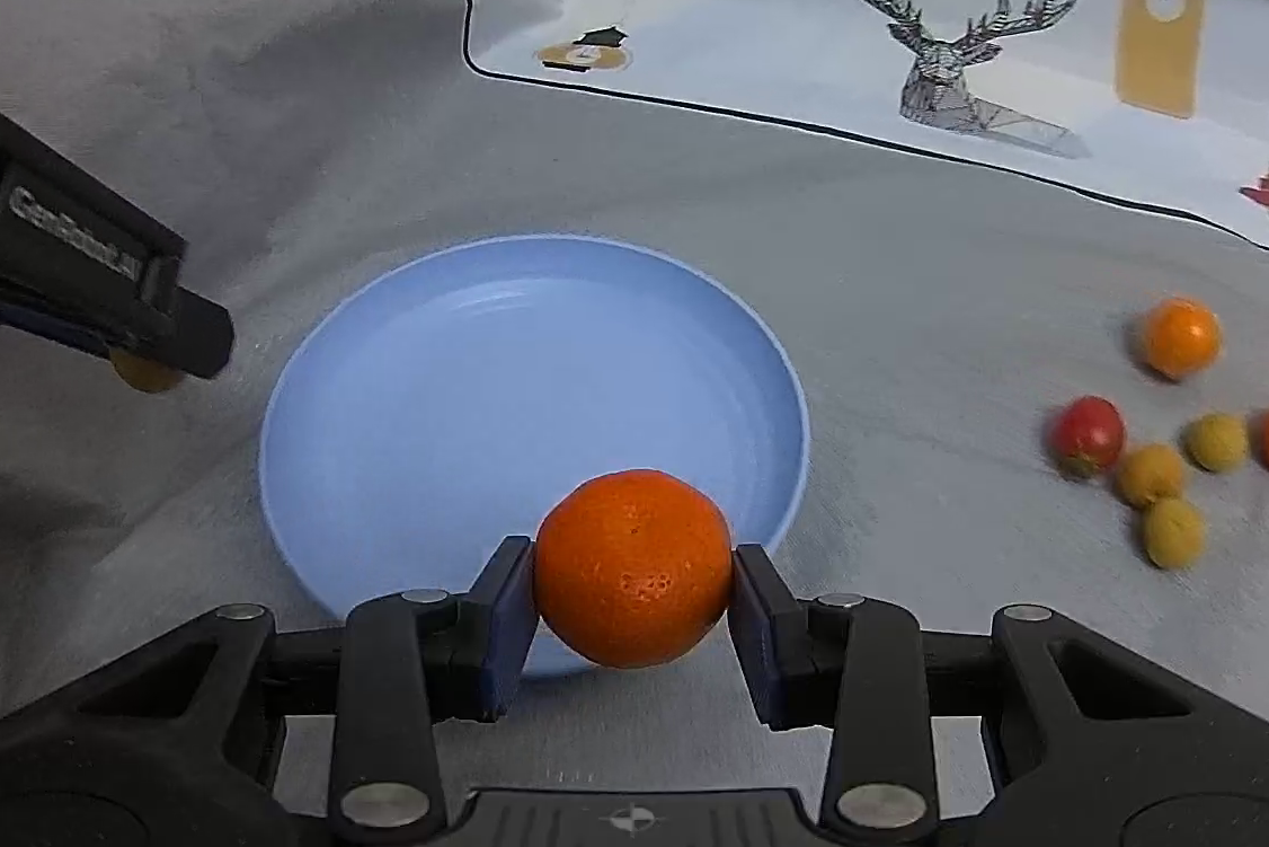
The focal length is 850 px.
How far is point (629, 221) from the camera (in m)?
0.403
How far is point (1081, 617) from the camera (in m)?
0.256
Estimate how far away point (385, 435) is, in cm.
30.5
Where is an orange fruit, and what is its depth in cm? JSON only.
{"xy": [633, 557], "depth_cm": 12.7}
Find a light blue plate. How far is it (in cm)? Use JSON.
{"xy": [496, 375], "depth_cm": 32.9}
